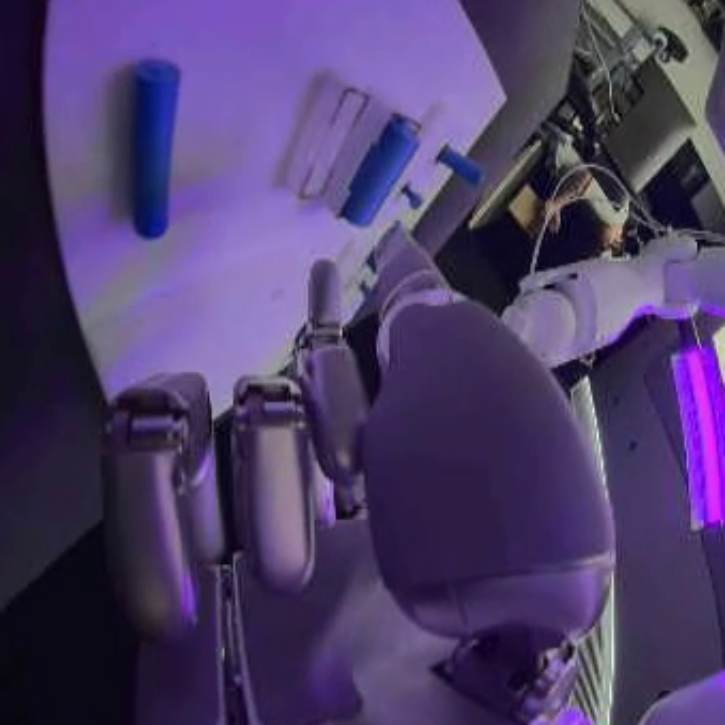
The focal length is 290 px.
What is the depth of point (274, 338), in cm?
29.6
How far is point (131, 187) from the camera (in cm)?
7.3
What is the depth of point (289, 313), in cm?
27.6
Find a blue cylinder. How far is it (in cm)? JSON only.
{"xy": [386, 161], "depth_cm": 15.1}
